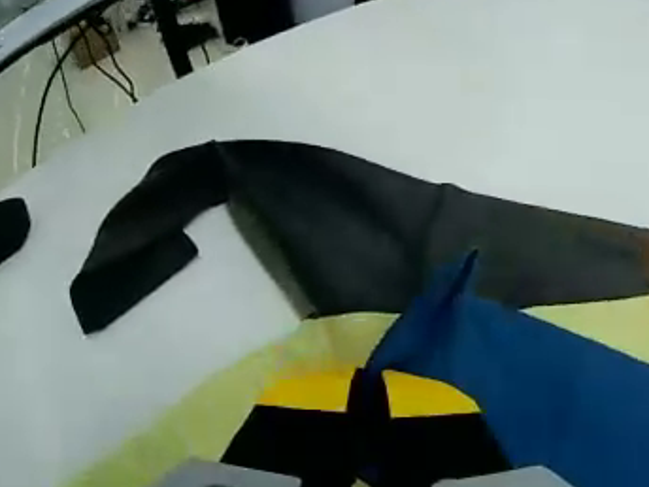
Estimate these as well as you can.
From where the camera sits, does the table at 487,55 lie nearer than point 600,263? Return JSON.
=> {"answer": false}
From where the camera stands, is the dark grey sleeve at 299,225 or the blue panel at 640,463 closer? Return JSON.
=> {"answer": "blue panel"}
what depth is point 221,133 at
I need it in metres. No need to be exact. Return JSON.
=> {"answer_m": 0.31}
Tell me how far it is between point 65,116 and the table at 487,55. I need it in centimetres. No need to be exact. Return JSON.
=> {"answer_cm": 290}
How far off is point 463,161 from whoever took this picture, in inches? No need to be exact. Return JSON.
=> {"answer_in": 10}
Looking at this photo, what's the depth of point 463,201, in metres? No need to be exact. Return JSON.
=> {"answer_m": 0.22}
